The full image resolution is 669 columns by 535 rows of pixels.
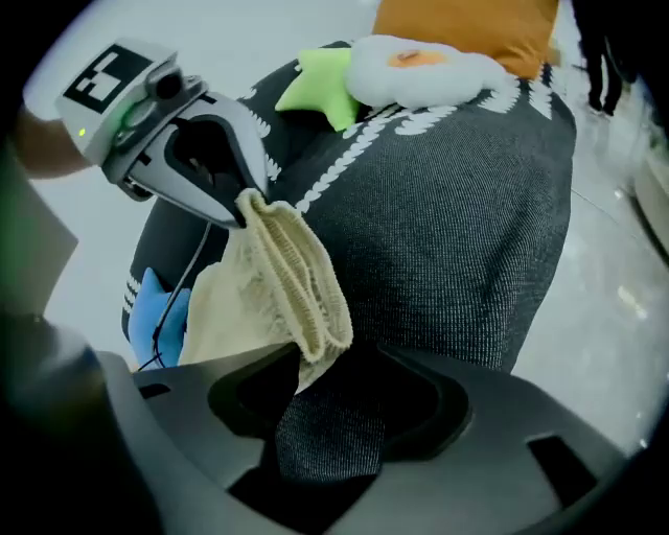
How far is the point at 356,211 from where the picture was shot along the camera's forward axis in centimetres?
15.1

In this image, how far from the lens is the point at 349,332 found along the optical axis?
0.346ft

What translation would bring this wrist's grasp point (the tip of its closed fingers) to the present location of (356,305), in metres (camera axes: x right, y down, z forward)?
(0.023, -0.025, 0.006)

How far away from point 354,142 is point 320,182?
9.5 cm

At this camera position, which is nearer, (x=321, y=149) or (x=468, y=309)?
(x=468, y=309)

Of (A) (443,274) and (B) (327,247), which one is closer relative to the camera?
(A) (443,274)

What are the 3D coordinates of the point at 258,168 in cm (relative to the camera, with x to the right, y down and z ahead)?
(-5.3, -6.9, 9.3)

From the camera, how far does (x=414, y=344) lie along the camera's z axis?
0.082m

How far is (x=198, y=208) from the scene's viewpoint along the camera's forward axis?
78 mm

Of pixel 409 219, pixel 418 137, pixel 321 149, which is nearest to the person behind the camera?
pixel 409 219

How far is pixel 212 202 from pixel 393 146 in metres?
0.205

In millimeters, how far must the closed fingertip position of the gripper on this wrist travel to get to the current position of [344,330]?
17

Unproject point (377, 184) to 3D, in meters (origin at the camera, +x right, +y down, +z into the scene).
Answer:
(0.045, -0.087, 0.151)

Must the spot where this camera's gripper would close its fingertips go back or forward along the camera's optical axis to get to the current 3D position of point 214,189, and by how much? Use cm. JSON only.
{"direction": "back", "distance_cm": 2.7}

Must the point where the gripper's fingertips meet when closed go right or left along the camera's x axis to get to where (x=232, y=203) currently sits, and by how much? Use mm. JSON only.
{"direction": "left", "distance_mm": 60}

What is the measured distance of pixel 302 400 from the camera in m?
0.112

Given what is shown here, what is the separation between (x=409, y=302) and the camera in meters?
0.094

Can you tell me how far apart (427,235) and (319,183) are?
186 mm

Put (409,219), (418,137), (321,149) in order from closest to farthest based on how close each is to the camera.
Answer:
(409,219) < (418,137) < (321,149)

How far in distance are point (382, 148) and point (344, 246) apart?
0.149 metres

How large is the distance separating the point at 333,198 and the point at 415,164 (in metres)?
0.099

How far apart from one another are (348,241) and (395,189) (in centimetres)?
6.9

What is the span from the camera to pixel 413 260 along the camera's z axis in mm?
103

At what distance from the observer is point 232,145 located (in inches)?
3.20

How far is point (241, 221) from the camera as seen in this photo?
9.6 cm

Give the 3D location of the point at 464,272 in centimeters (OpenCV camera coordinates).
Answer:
(8.0, 0.3, 8.0)
